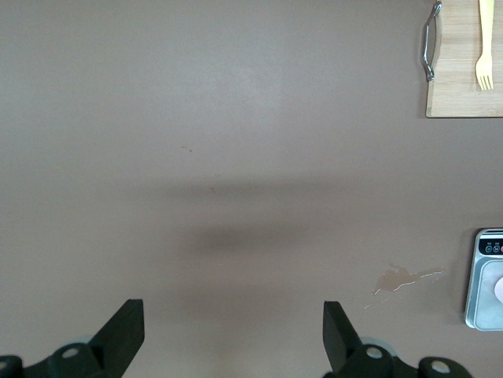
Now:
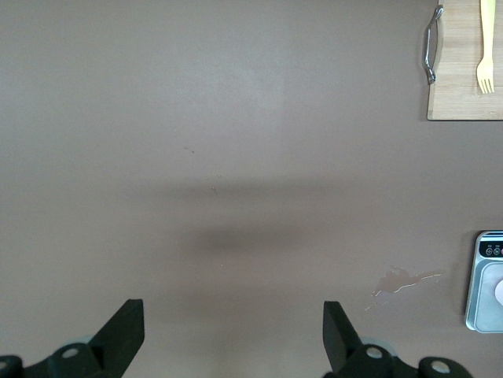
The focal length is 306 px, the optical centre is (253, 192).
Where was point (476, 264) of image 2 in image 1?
[476, 261]
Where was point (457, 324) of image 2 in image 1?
[457, 322]
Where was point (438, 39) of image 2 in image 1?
[436, 36]
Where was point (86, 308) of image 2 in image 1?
[85, 308]
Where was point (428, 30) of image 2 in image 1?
[427, 26]
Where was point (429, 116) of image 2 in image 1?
[428, 114]
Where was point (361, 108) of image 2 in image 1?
[360, 105]
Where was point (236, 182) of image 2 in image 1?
[235, 180]
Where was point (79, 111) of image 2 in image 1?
[76, 110]
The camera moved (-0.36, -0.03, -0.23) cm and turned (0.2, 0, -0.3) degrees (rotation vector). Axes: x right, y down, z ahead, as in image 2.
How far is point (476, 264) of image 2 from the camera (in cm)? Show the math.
Match in image 1: (476, 261)
Lens distortion: small
Corrected for the turn = (476, 261) rotated by (-0.2, 0, 0.3) degrees = (476, 263)
Shift in y = 263 - 264 = -1 px, too small to triangulate
Estimated depth ≈ 56.3 cm
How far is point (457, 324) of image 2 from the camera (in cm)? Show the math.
Match in image 1: (457, 322)
Lens distortion: small
Corrected for the turn = (457, 322) rotated by (-0.2, 0, 0.3) degrees = (457, 324)
Shift in x = 457 - 457 = 0 px, too small to triangulate
Estimated depth ≈ 61.1 cm
